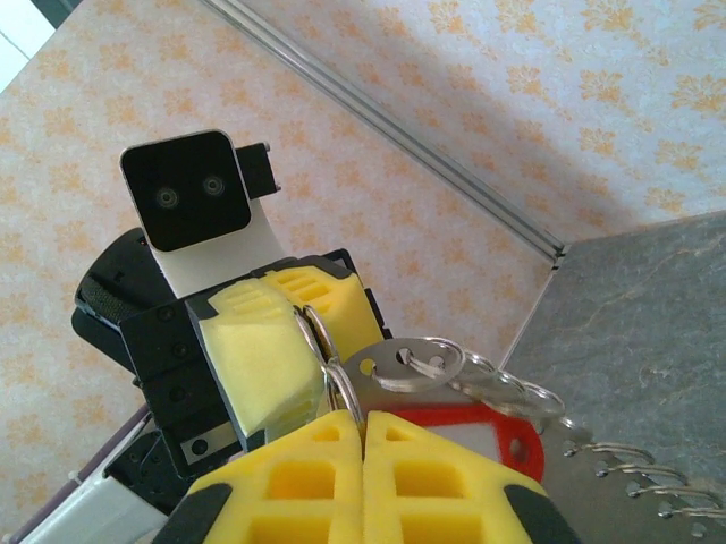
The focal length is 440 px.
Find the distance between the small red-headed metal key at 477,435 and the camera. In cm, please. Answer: About 11.1 centimetres
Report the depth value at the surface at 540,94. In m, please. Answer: About 0.551 metres
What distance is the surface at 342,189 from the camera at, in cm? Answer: About 80.0 centimetres
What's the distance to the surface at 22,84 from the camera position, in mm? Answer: About 701 millimetres
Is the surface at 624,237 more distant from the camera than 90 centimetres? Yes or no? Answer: No
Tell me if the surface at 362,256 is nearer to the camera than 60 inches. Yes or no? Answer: Yes
